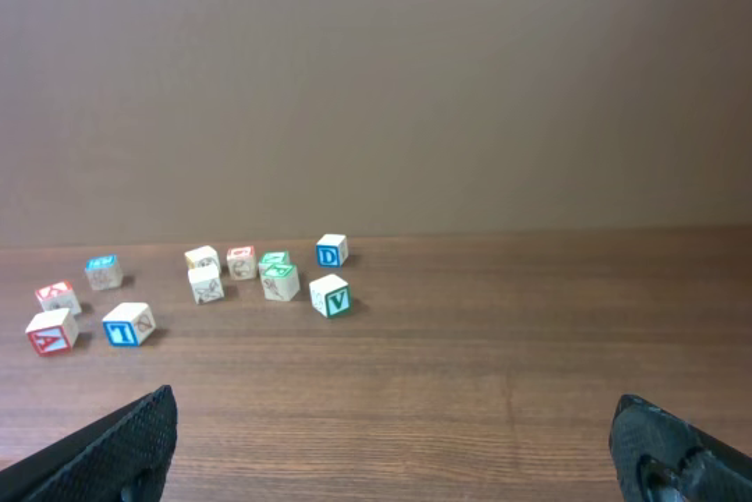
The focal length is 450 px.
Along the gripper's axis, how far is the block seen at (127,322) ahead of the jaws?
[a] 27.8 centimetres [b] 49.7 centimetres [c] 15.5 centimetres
[a]
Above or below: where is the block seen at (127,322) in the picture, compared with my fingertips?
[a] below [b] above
[b]
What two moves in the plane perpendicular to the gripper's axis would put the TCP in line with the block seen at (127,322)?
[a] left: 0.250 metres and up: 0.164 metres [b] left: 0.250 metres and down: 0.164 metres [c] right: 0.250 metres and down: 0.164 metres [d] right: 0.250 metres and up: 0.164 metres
[b]
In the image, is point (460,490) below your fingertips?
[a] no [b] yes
[b]
